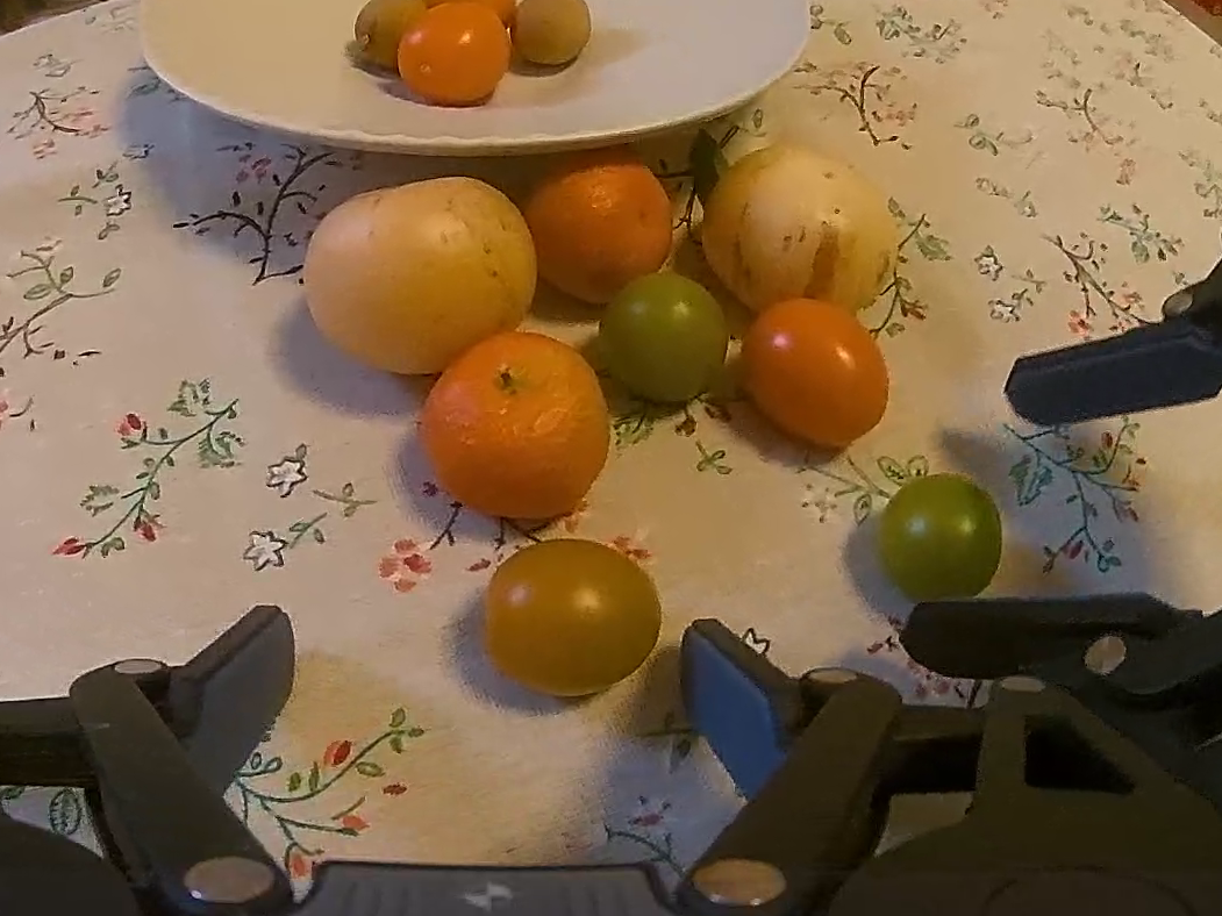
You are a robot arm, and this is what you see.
Seen in the photo, is the brownish-green fruit at pixel (572,617) positioned left or right of the green fruit at pixel (941,535)? left
hey, quick one: which side does the white plate at pixel (235,41) need to scoot toward to be centred horizontally in the picture? right
On the screen, to get to the brownish-green fruit at pixel (572,617), which vertical direction does the white plate at pixel (235,41) need to take? down
Quick one: is the green fruit at pixel (941,535) farther from the lens than the white plate at pixel (235,41), or closer? closer
The brownish-green fruit at pixel (572,617) narrower than 2 centimetres? no
Should the white plate at pixel (235,41) go down or up in the frame in order to reach the green fruit at pixel (941,535)? down
With the camera as the reference point, is the white plate at pixel (235,41) farther or closer than the brownish-green fruit at pixel (572,617)? farther
